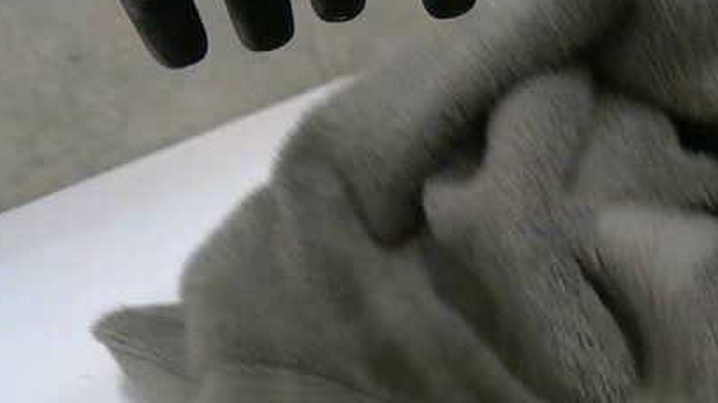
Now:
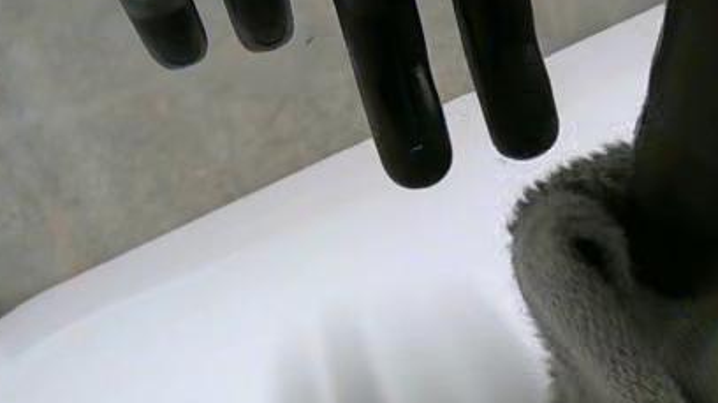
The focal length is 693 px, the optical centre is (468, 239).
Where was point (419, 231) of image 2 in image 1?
[153, 256]
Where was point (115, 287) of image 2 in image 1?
out of view
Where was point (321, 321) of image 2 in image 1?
[34, 343]
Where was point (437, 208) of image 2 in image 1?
[175, 234]
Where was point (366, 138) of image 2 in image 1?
[136, 158]
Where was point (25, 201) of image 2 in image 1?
out of view
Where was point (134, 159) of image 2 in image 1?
out of view
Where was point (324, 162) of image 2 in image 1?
[89, 182]
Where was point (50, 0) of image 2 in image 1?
out of view
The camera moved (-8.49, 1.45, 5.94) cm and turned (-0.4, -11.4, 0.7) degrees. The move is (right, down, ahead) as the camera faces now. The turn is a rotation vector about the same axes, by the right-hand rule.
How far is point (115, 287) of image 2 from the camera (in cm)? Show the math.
Same point in image 1: out of view, so can't triangulate
Depth by eye ≈ 52.8 cm
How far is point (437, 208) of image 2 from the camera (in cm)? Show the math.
Same point in image 1: (175, 234)
Lens distortion: small
Corrected for the turn = (175, 234) rotated by (0.4, 11.4, -0.7) degrees = (327, 232)
Shift in x = 327 − 437 = -110 px
Pixels from centre = 327 − 468 = -141 px
Depth = (focal length × move right − pixels from centre × move ahead) ÷ shift = (693 × (-8.49) − (-141) × 5.94) ÷ (-110) = (-5883.57 − (-837.54)) ÷ (-110) = -5046.03 ÷ (-110) = 45.9 cm
